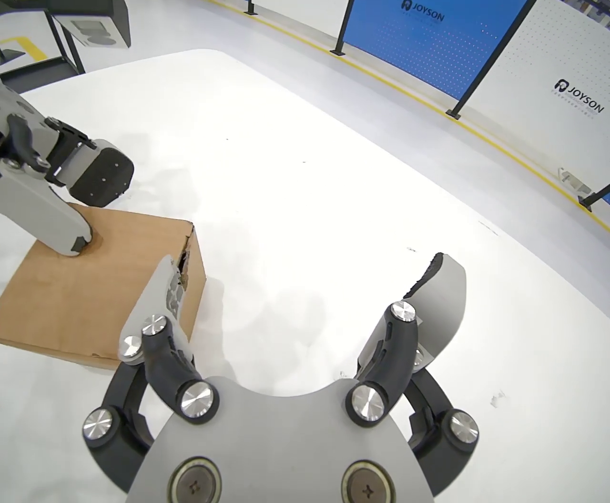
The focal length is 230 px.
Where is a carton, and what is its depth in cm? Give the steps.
Location: (95, 285)
Edges: (91, 365), (114, 210)
Span in the image = √((114 - 91)² + (365 - 210)²) = 157 px
Physical span ≈ 8.5 cm
Depth = focal length × physical span / span in the image = 230 × 8.5 / 157 = 12.5 cm
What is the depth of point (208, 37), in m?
2.165
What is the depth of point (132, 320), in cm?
8.7
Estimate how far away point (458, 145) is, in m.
1.724
